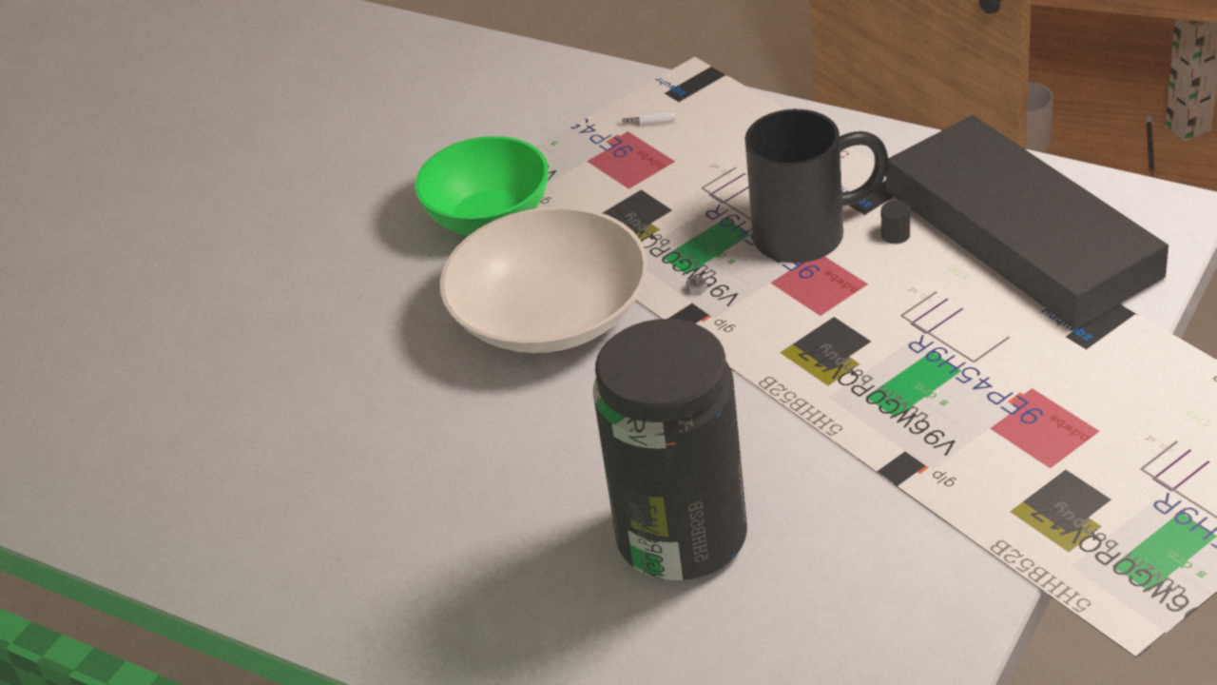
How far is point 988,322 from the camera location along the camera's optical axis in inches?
54.52

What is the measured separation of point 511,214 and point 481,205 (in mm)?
71

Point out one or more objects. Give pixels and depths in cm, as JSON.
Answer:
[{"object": "bowl", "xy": [481, 182], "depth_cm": 155.0}]

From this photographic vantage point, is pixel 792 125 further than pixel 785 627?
Yes

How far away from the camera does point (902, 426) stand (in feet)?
4.333

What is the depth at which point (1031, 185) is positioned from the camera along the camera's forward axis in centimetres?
144.1

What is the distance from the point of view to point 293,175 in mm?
1599

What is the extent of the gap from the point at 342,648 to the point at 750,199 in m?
0.440

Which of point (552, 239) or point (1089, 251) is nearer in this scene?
point (1089, 251)

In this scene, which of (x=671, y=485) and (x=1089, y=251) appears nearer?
(x=671, y=485)

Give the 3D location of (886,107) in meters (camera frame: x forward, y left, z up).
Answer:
(2.661, -0.361, 0.304)

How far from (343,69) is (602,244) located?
0.359 metres

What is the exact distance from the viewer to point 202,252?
153.9 cm

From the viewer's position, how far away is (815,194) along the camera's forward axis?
1.415 metres

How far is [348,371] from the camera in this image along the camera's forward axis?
1.421 m

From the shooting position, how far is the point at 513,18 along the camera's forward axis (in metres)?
3.244

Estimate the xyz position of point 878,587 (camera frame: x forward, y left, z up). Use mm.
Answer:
(1225, -161, -146)

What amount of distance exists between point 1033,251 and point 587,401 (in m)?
0.319
